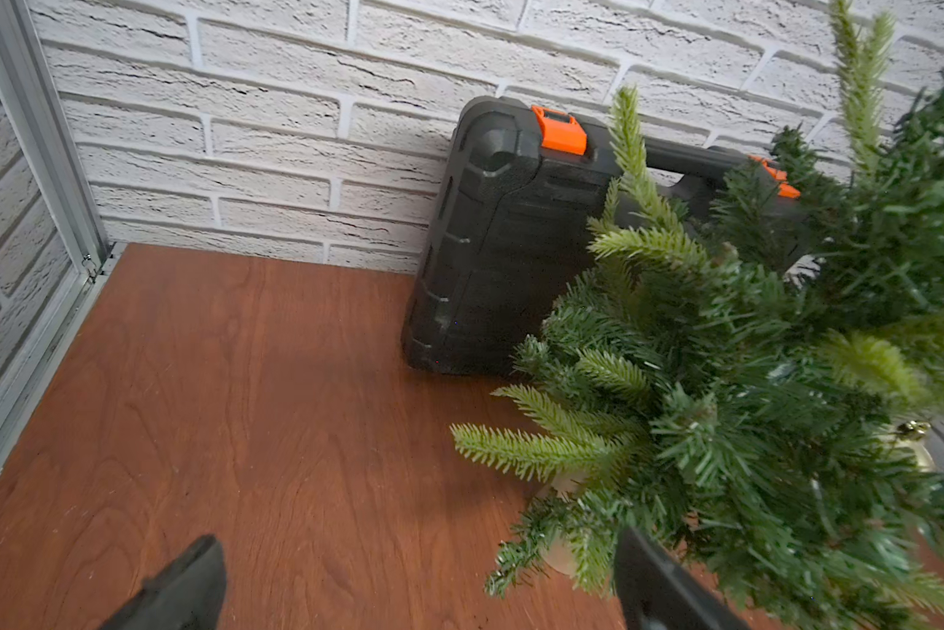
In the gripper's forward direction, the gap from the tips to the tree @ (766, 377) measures 11.4 centimetres.
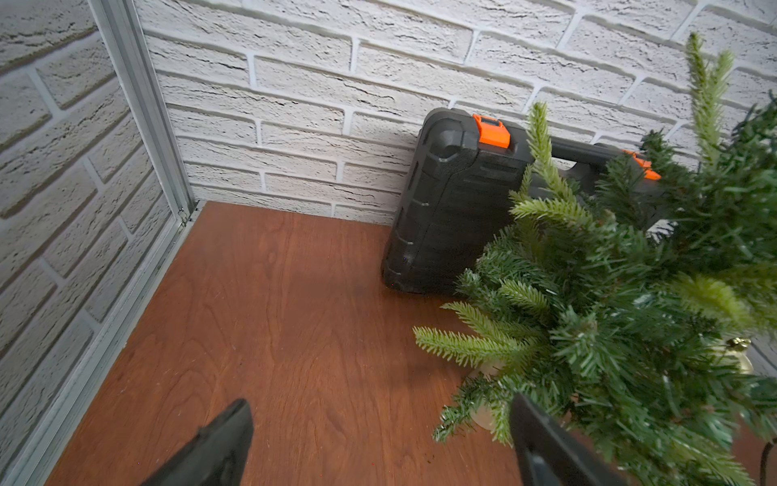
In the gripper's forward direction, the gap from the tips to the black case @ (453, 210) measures 27.0 centimetres.
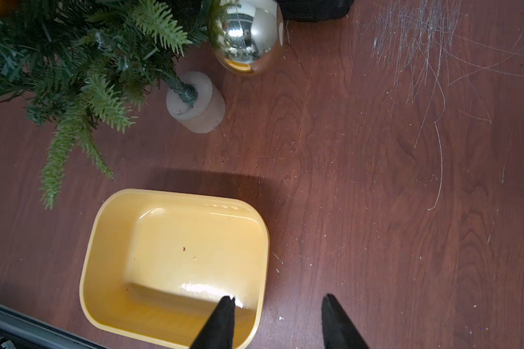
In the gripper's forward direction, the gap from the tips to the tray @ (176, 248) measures 20.4 centimetres.
